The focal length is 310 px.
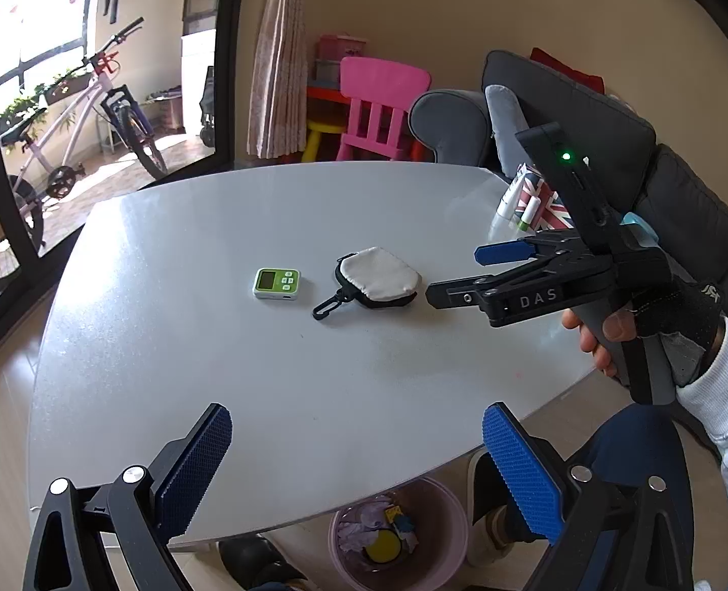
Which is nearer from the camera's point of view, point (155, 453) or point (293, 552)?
point (155, 453)

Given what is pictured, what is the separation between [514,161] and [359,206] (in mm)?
522

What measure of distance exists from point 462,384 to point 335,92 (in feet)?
4.351

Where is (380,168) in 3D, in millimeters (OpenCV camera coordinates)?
(34, -254, 585)

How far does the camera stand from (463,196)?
1.830 feet

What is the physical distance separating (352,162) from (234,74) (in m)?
1.122

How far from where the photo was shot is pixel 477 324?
323 millimetres

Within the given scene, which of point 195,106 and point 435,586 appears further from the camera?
point 195,106

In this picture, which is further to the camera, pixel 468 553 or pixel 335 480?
pixel 468 553

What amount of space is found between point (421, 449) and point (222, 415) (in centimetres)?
16.9

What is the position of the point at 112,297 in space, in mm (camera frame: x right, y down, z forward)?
(-282, -5, 266)

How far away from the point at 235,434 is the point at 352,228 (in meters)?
0.293

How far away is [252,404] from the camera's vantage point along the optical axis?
0.727 feet

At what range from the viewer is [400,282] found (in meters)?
0.322

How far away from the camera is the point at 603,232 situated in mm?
135

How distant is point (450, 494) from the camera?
392mm

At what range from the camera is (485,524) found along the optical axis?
0.461 meters

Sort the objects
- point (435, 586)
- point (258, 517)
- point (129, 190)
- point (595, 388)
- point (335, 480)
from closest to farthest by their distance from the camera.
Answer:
point (258, 517) → point (335, 480) → point (435, 586) → point (595, 388) → point (129, 190)

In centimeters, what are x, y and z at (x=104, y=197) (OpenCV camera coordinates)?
(-138.6, -57.2, 118.5)

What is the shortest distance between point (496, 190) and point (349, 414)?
605mm

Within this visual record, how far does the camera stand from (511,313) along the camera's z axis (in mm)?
156

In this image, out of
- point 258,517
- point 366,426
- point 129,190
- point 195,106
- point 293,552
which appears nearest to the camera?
point 258,517

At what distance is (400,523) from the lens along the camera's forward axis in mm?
491
